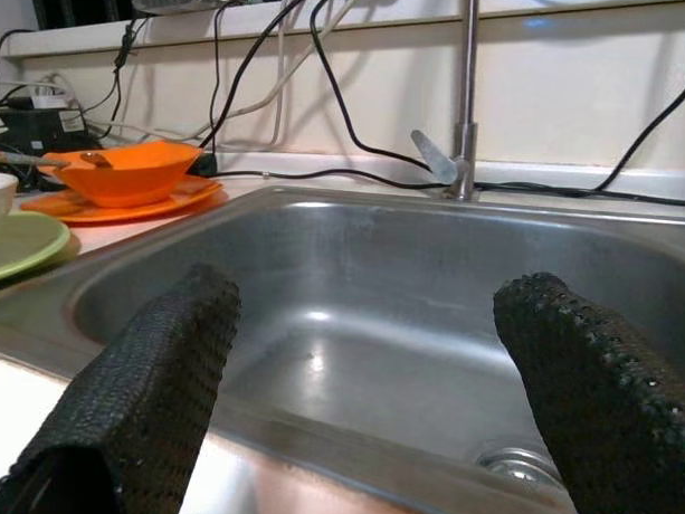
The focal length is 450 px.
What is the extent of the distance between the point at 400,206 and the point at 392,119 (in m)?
0.14

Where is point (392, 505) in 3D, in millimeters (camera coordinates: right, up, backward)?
(16, -81, -145)

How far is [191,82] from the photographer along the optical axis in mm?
710

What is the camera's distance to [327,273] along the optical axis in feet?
1.85

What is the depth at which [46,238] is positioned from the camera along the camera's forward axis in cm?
40.3

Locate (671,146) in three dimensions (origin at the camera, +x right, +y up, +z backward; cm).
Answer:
(34.2, 11.5, -46.6)

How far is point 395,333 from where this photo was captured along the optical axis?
21.51 inches

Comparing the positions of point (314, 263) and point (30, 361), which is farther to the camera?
point (314, 263)

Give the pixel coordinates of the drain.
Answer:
[525,467]

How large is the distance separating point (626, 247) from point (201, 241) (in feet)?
1.34

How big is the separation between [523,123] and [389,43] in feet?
0.63

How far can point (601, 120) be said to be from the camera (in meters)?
0.48

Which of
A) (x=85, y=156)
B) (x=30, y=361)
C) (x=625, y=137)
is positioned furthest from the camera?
(x=85, y=156)

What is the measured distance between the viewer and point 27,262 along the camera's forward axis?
33.7cm

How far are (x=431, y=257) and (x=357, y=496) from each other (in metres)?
0.38

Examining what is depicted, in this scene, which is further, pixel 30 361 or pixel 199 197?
pixel 199 197

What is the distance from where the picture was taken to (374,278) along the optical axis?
1.802 feet

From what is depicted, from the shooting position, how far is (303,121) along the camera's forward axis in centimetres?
64.8
